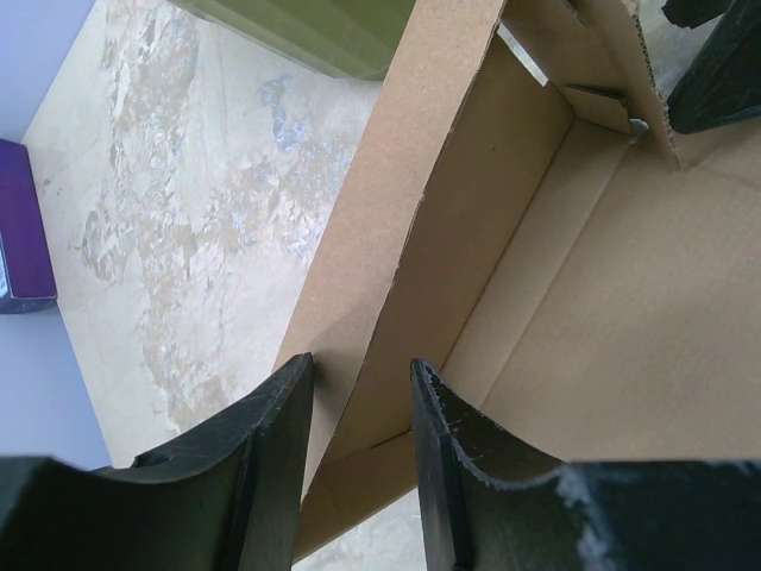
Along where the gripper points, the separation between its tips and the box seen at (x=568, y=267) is 8.0 cm.
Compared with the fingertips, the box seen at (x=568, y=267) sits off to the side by 9.8 cm to the right.
